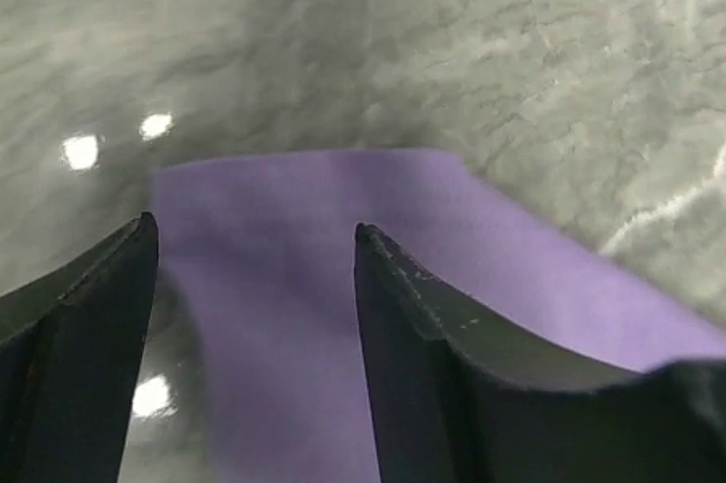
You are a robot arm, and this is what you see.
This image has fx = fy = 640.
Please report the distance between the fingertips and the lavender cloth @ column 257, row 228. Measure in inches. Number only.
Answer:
0.5
